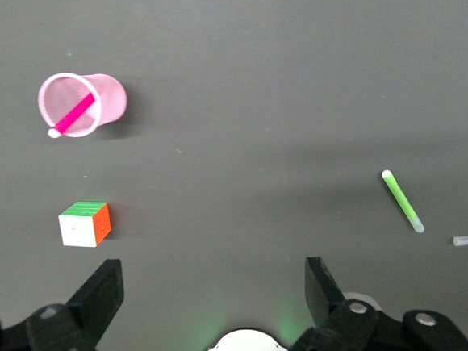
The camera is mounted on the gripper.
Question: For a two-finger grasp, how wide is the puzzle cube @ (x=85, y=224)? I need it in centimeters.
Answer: The puzzle cube @ (x=85, y=224): about 8.8 cm.

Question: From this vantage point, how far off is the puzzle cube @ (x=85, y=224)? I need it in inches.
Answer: Roughly 21.2 in from the viewpoint.

